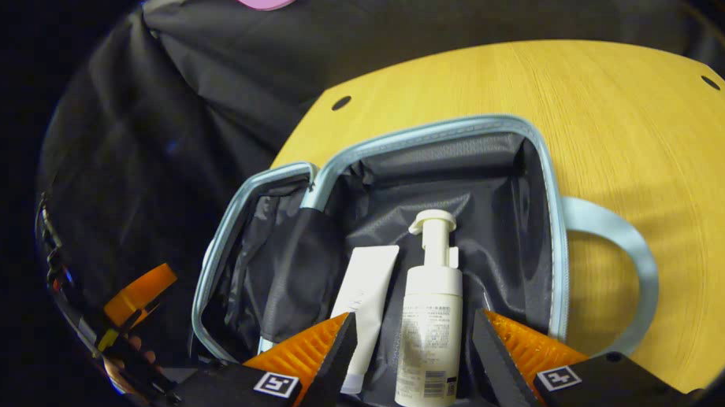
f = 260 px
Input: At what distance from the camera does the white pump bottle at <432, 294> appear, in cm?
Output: 16.1 cm
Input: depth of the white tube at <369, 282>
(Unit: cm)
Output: 23.4 cm
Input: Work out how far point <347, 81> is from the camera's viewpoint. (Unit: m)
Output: 0.609 m
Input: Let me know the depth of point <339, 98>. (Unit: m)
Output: 0.573 m
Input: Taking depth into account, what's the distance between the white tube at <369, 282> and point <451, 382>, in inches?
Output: 5.2 in
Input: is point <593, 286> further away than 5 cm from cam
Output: Yes
